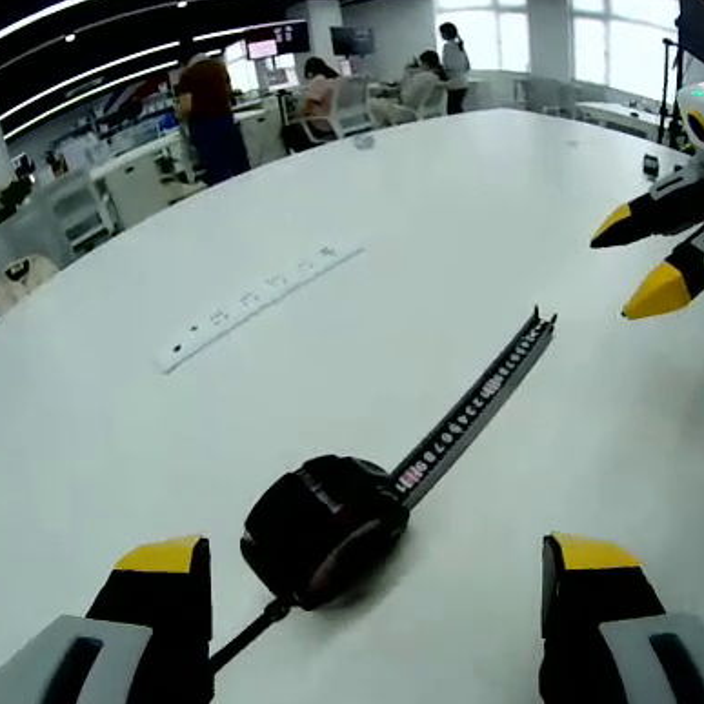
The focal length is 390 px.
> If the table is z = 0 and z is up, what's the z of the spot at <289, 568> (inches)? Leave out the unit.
2.7
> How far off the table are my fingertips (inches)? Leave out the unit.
4.6
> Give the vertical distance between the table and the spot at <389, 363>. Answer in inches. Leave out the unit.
0.0
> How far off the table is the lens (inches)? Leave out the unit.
9.4
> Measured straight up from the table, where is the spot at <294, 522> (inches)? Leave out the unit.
3.2
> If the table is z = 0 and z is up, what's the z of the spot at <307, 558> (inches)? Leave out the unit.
2.8
